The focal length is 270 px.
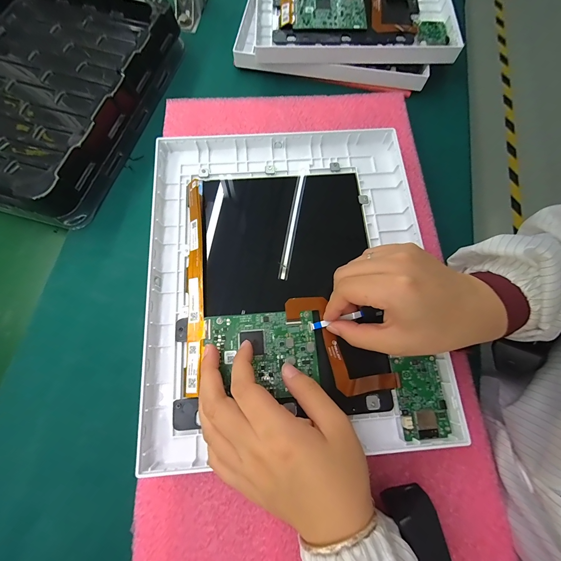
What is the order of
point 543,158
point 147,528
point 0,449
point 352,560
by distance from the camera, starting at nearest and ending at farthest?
point 352,560 < point 147,528 < point 0,449 < point 543,158

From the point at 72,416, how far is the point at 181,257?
0.556ft

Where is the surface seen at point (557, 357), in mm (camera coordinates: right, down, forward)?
(216, 60, 213)

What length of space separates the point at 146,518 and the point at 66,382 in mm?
136

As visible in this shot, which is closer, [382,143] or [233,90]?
[382,143]

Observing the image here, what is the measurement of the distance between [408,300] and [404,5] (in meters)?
0.437

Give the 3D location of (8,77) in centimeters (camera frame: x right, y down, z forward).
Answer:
(-32.7, -24.4, 32.7)

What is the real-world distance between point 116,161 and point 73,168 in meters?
0.050

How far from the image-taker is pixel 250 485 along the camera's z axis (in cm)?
17.8

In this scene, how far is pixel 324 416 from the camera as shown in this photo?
7.42 inches

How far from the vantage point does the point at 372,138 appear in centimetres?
30.3

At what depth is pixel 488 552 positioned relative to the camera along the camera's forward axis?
211 mm

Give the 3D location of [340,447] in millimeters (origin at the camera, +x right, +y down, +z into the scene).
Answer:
(38, 107, 175)

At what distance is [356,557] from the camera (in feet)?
0.518

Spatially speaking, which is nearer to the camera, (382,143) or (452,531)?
(452,531)

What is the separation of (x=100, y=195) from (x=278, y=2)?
0.349 meters

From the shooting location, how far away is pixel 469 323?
0.606 feet

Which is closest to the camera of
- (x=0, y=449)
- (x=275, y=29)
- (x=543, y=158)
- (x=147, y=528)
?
(x=147, y=528)

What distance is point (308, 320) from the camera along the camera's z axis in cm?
24.0

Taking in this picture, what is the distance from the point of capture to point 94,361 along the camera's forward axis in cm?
25.7

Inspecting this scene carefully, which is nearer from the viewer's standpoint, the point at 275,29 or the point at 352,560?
the point at 352,560

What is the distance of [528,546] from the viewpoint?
0.200 m

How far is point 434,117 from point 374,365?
0.336 meters
